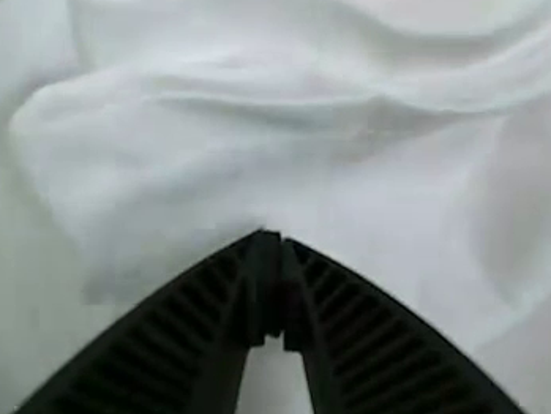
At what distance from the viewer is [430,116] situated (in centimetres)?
14.2

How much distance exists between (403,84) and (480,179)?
1.24 inches

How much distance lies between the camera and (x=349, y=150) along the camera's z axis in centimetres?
14.6

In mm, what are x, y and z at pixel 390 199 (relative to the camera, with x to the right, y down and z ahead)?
(25, -2, 154)

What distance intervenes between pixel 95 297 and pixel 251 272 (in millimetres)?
48

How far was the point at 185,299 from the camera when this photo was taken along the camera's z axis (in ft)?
0.394

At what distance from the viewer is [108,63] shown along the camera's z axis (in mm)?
139

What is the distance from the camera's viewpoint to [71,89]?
0.141 metres

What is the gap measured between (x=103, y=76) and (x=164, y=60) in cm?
1.3

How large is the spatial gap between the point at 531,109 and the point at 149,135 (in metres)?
0.078

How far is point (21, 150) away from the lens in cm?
14.8

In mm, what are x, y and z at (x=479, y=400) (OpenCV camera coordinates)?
(27, 26, 96)

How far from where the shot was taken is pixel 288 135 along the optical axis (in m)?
0.143

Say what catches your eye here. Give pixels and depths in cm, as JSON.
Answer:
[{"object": "crumpled white shirt", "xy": [365, 76], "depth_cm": 13.8}]

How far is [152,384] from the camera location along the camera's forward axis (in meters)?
0.102
